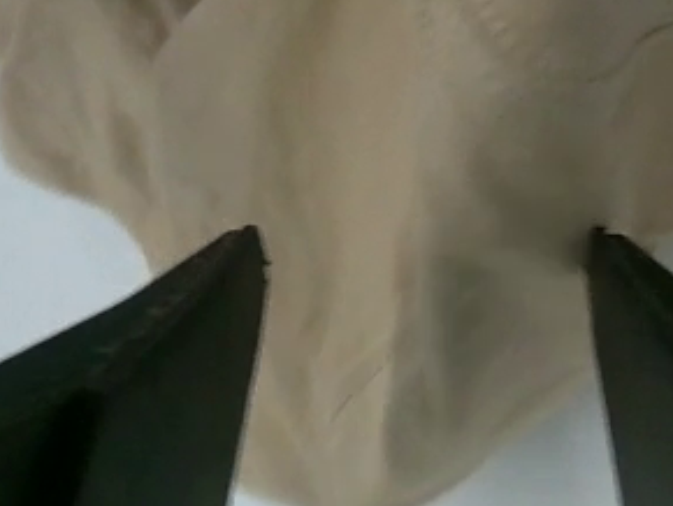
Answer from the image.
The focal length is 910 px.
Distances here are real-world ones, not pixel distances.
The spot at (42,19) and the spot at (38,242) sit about 16.6 cm from each other.
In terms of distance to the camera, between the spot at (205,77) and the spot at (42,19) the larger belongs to the spot at (42,19).
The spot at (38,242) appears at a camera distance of 41.3 cm.
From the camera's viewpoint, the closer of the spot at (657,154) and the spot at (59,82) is the spot at (657,154).
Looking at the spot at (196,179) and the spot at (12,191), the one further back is the spot at (12,191).
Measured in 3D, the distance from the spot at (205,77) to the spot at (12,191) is 22.2 cm.
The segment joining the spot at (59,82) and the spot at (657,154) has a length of 18.2 cm.
